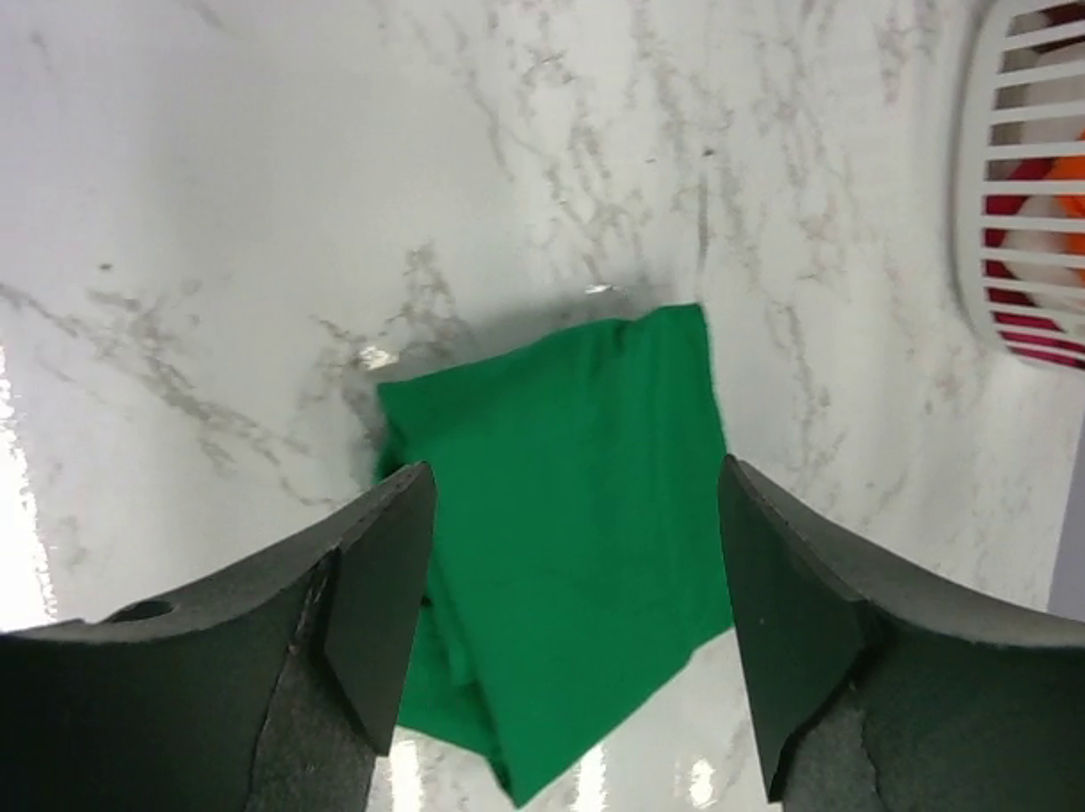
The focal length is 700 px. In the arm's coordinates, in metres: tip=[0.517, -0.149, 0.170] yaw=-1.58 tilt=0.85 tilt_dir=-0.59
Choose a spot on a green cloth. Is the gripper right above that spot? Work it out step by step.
Green cloth: at (572, 447)
Going straight down, the gripper lands at: (365, 366)
Offset right in the image: about 0.079 m
Offset up in the image: about -0.038 m
Image right, in the arm's axes = (cos(yaw), sin(yaw)) = (cos(-1.58), sin(-1.58)) = (-0.009, -1.000)
Image up, in the arm's axes = (-sin(yaw), cos(yaw)) = (1.000, -0.009)
Move = offset right * image right + offset up * image up = 0.079 * (-0.009, -1.000) + (-0.038) * (1.000, -0.009) = (-0.039, -0.079) m
Target = tip + move = (0.517, -0.149) + (-0.039, -0.079) = (0.478, -0.228) m
Length of the move = sqrt((-0.039)^2 + (-0.079)^2) = 0.088 m
Lined up (within 0.02 m)? 0.088 >= 0.02, so no
